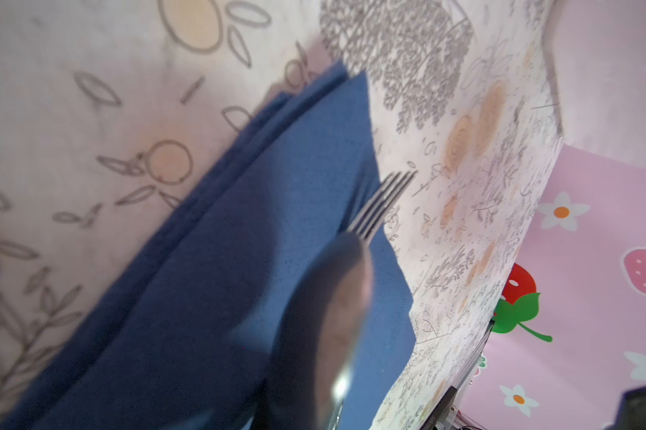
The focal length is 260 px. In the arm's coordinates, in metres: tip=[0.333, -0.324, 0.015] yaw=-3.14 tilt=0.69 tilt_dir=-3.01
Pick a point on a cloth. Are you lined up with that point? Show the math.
Cloth: pixel (152, 378)
Spot straight below the gripper: (276, 378)
Error right in the picture ≈ -0.039 m
Error up in the picture ≈ 0.033 m
Picture right, in the arm's axes = (cos(yaw), sin(yaw)) = (cos(-3.14), sin(-3.14)) = (-1.000, -0.002)
Picture up, in the arm's axes = (-sin(yaw), cos(yaw)) = (0.002, -1.000)
Move = error right · picture right + error up · picture up = -0.039 · (-1.000, -0.002) + 0.033 · (0.002, -1.000) = (0.039, -0.033) m
Target = tip + move = (0.333, -0.324) + (0.039, -0.033) = (0.372, -0.357) m
Distance to move = √(0.039² + (-0.033)²) = 0.051 m
Lined up (within 0.02 m)? 0.051 ≥ 0.02, so no
